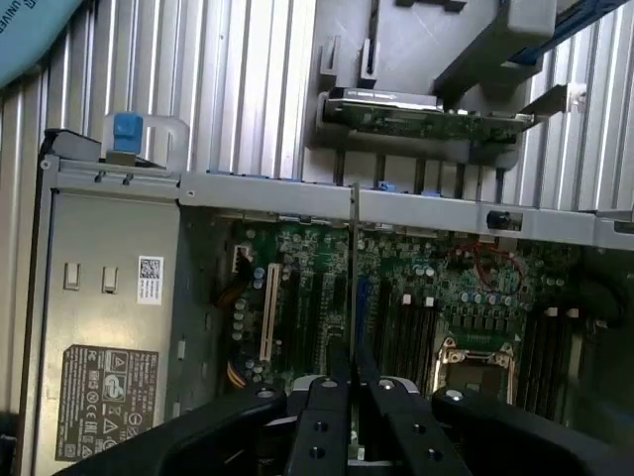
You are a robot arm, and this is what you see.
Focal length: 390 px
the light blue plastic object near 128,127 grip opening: 1.5 cm
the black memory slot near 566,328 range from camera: 36.7 cm
